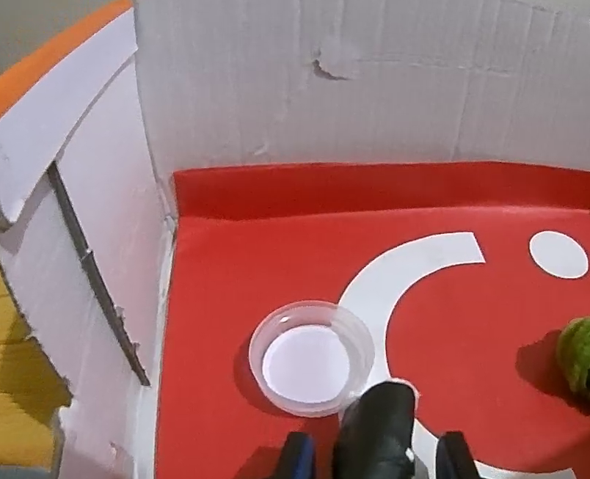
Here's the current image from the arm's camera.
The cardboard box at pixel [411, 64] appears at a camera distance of 172 millimeters.
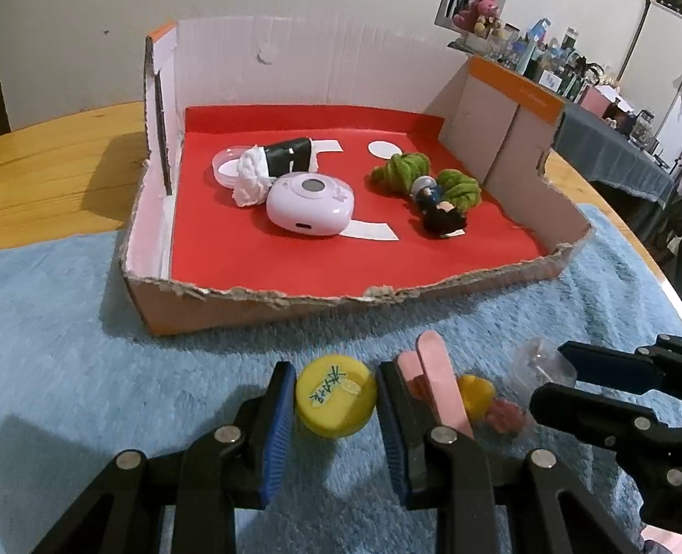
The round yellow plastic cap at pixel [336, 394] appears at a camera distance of 112 millimeters.
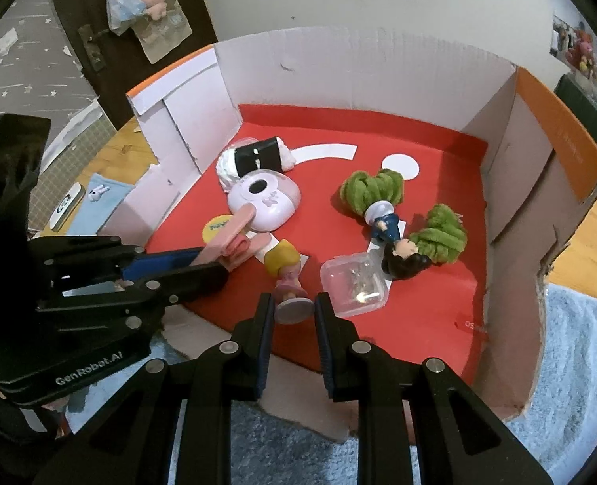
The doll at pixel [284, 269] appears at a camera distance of 133 millimeters.
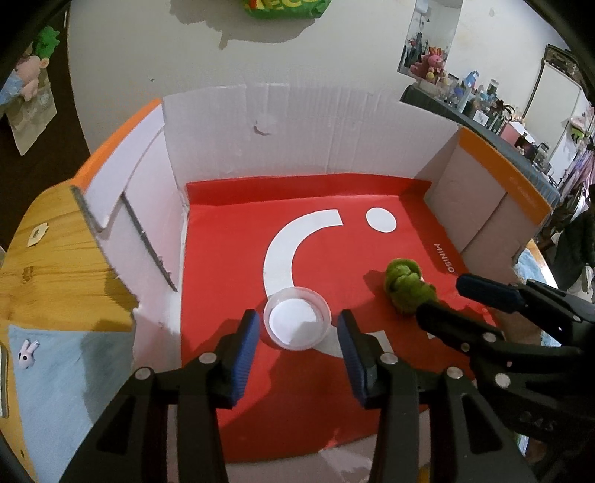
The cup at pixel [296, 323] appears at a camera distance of 143 millimeters.
